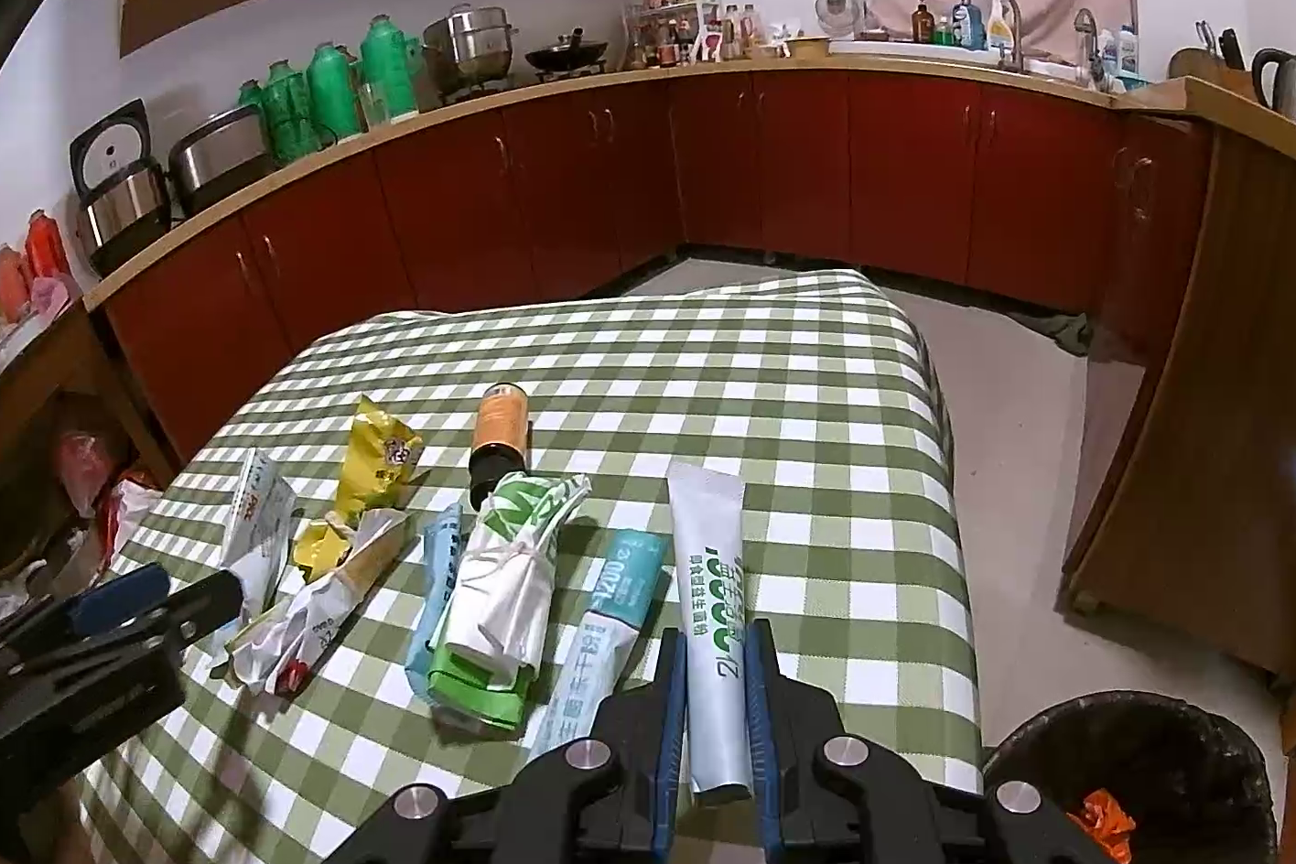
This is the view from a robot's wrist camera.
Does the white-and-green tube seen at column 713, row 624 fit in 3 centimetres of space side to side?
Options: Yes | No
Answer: Yes
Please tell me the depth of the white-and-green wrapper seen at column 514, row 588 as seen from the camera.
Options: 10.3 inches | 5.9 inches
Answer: 5.9 inches
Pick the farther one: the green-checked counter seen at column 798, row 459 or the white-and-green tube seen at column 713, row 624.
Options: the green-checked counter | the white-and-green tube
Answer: the green-checked counter
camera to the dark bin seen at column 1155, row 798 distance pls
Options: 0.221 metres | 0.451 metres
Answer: 0.221 metres
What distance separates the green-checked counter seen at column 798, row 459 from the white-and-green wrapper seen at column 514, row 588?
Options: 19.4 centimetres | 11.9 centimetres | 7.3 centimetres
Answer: 11.9 centimetres
